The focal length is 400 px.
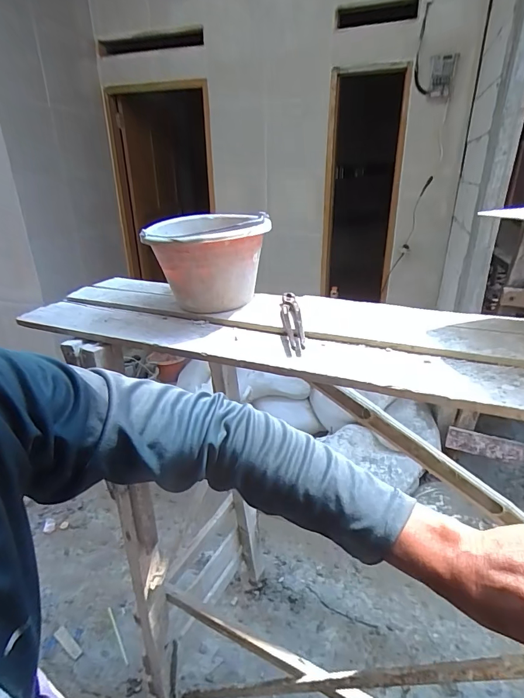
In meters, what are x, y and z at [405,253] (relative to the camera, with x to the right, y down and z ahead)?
(0.835, -0.556, 2.331)

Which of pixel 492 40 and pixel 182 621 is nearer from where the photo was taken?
pixel 182 621

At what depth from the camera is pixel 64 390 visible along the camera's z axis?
30.5 cm

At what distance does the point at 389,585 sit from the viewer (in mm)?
1568

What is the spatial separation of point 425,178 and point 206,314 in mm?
1885

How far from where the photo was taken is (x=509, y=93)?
4.199 ft

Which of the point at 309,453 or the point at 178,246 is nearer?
the point at 309,453

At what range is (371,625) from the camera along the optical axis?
4.772 feet

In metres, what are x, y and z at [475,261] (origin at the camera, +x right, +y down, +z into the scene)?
(0.843, -0.348, 1.585)

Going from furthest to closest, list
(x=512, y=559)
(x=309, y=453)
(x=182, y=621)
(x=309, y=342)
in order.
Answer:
(x=182, y=621)
(x=309, y=342)
(x=309, y=453)
(x=512, y=559)

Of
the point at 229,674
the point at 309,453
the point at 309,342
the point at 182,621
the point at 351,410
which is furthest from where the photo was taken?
the point at 229,674

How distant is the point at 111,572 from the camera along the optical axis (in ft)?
5.45

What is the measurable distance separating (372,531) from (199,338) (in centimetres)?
46.8

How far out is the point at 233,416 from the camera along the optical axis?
393 millimetres

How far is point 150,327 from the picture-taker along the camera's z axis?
78.0 centimetres

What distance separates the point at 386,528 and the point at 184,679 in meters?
1.38

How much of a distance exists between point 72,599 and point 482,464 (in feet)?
5.88

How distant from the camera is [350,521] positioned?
0.34m

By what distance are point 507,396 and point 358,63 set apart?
6.800ft

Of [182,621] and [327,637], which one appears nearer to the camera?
[182,621]

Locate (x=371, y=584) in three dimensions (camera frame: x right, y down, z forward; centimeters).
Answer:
(43.4, 93.3, 158.8)

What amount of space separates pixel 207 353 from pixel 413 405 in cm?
149.2

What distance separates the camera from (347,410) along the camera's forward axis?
3.443 feet
